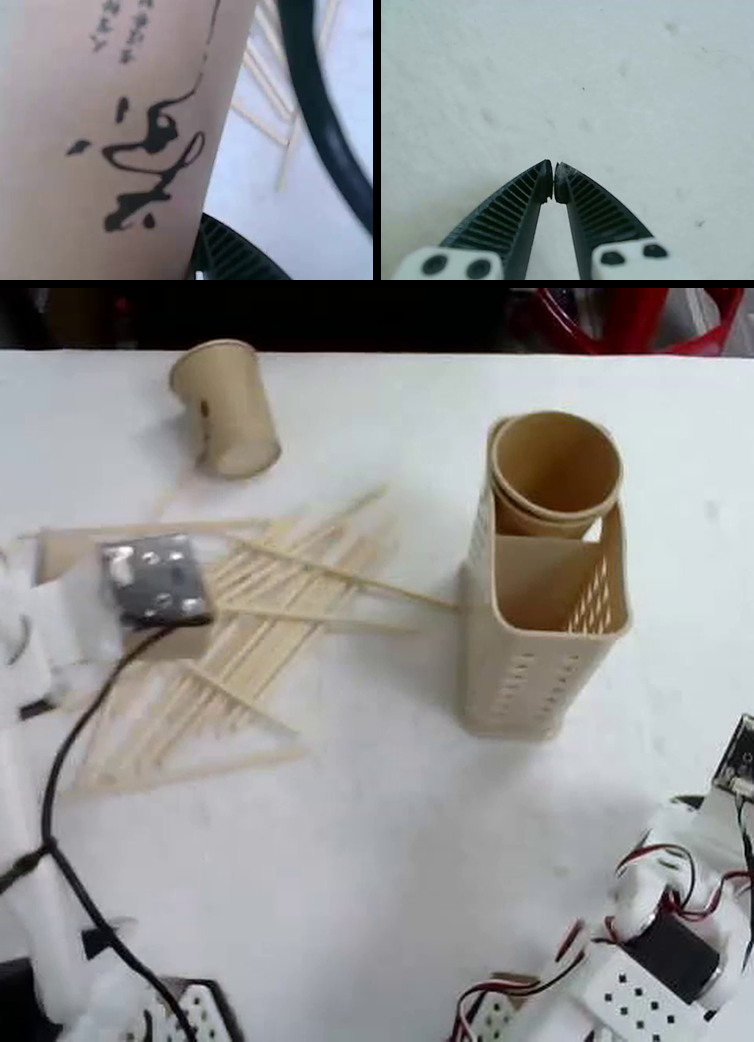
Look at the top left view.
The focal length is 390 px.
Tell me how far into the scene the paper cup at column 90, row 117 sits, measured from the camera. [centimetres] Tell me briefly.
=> That's 11.2cm.
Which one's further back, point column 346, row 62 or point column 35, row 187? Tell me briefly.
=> Point column 346, row 62 is the farther one.
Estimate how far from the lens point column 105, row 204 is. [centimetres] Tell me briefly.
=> The depth is 11.4cm.
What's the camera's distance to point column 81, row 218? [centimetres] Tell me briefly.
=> Close to 11.1cm.
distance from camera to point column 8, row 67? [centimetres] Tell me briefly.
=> 11.2cm or so.
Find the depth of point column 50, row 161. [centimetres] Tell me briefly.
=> 10.9cm from the camera.
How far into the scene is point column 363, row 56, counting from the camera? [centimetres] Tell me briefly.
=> 22.1cm, roughly.
